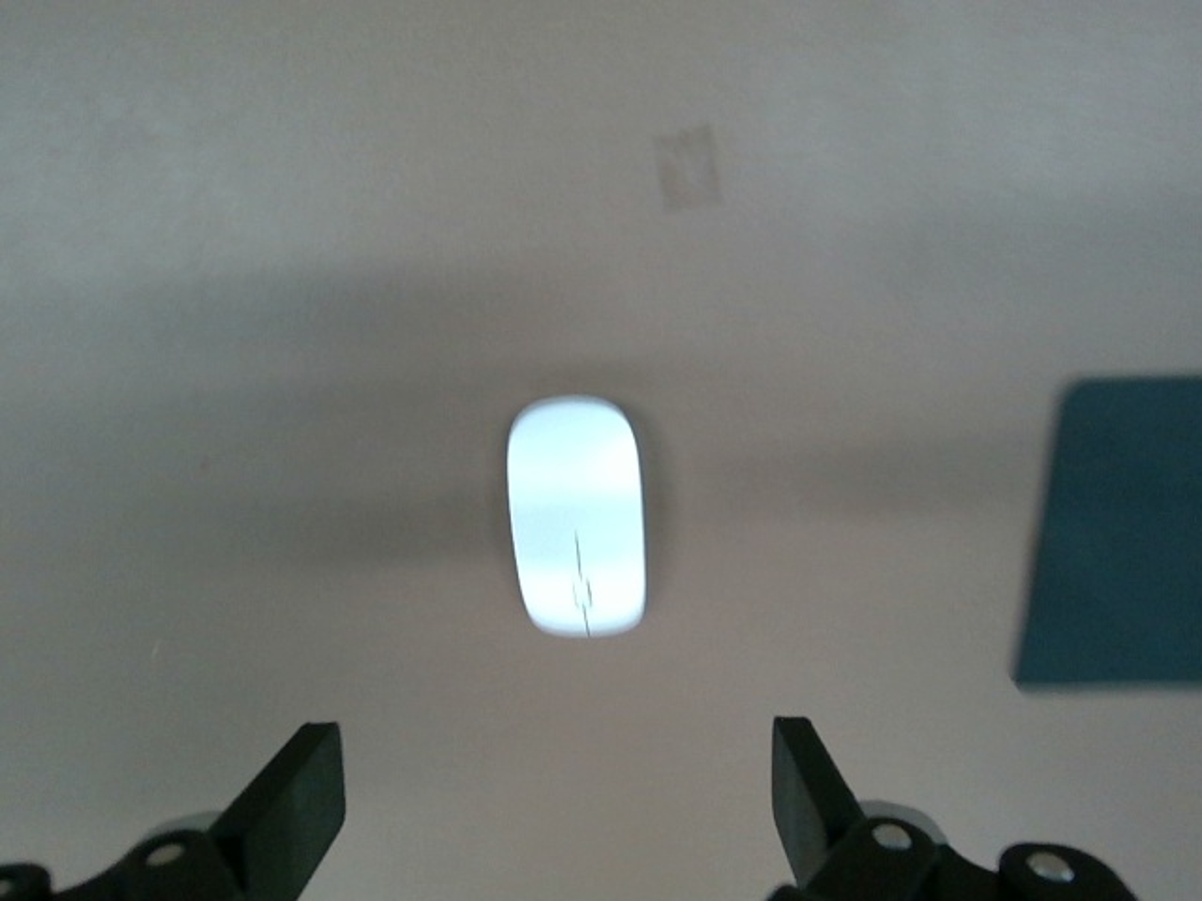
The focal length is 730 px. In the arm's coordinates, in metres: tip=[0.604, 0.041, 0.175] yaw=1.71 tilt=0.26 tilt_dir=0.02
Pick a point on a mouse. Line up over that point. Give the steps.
Mouse: at (577, 517)
Going straight down, the gripper lands at: (593, 475)
Error right in the image ≈ -0.008 m
Error up in the image ≈ -0.019 m
Image right, in the arm's axes = (cos(yaw), sin(yaw)) = (cos(1.71), sin(1.71)) = (-0.139, 0.990)
Image up, in the arm's axes = (-sin(yaw), cos(yaw)) = (-0.990, -0.139)
Move = error right × image right + error up × image up = -0.008 × (-0.139, 0.990) + (-0.019) × (-0.990, -0.139) = (0.020, -0.005) m
Goal = tip + move = (0.604, 0.041) + (0.020, -0.005) = (0.624, 0.036) m
Length of the move = √(0.020² + (-0.005)²) = 0.021 m
Lined up already (within 0.02 m)? 0.021 ≥ 0.02, so no
